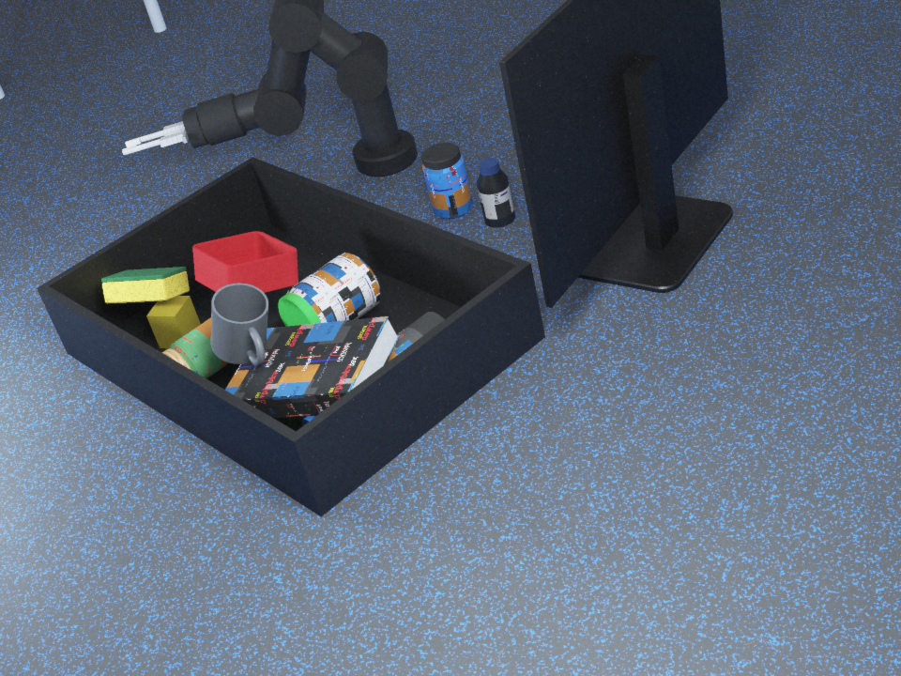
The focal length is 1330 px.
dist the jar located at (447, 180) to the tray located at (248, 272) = 1.3 ft
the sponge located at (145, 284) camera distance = 6.1 ft
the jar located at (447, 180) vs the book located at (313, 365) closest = the book
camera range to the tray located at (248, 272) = 5.8 ft
